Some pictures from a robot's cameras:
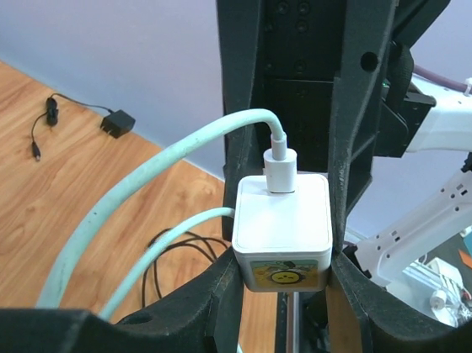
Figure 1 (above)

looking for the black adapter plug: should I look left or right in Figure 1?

left

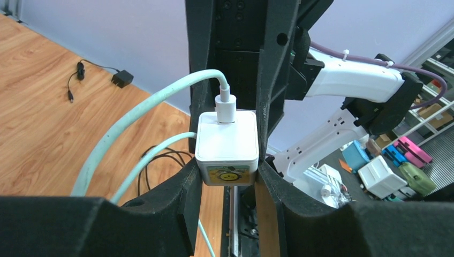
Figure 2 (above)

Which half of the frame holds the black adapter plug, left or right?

left

